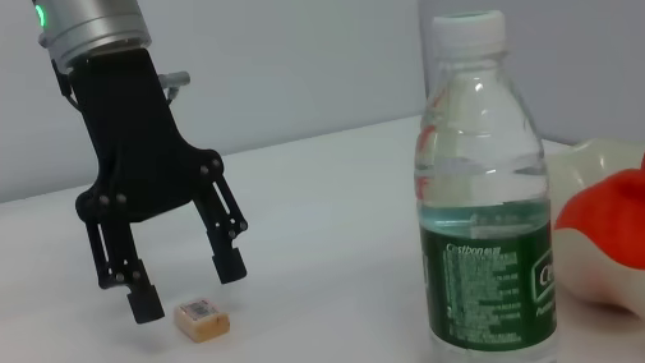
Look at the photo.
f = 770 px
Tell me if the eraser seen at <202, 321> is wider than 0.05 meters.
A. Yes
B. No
B.
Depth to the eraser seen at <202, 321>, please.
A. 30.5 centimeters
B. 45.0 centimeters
B.
